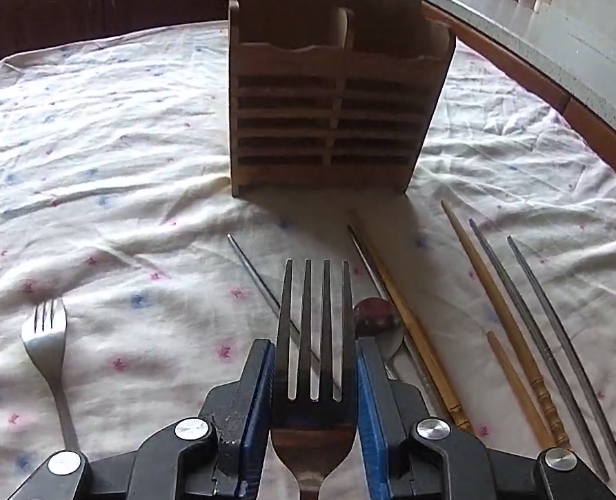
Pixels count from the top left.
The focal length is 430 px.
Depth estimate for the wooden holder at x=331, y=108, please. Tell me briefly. About 27.1 centimeters from the camera.
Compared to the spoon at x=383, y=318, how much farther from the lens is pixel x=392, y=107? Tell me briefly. 4.5 centimeters behind.
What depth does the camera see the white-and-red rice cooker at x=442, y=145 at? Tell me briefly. I can't tell, because I don't see any white-and-red rice cooker.
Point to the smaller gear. I can't see the smaller gear here.
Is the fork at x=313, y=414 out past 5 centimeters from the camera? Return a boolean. True
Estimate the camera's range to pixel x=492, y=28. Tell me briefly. Pixel x=492, y=28 sits about 64.1 centimeters away.
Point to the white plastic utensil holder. The camera can't see the white plastic utensil holder from here.
